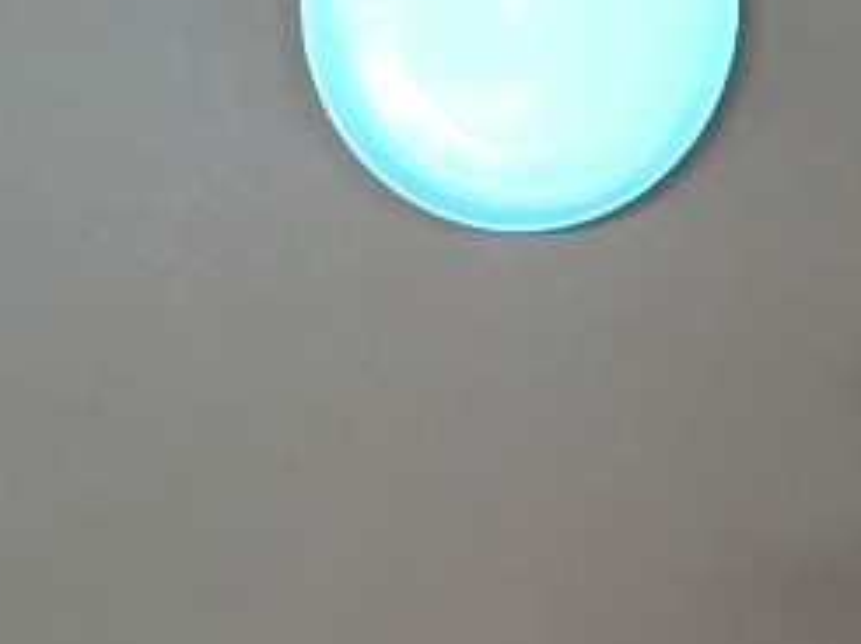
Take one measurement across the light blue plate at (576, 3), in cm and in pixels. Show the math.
True size ≈ 18.5 cm
Edge pixels: (302, 3), (736, 3)
Size in pixels = 736 - 302 = 434 px
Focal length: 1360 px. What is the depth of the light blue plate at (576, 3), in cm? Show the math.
Distance = focal length · true size / size in pixels = 1360 · 18.5 / 434 = 58.0 cm
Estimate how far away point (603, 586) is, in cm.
63.5
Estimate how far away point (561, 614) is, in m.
0.638
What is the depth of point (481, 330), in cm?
61.6
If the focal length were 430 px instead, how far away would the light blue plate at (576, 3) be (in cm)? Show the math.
Distance = focal length · true size / size in pixels = 430 · 18.5 / 434 = 18.3 cm
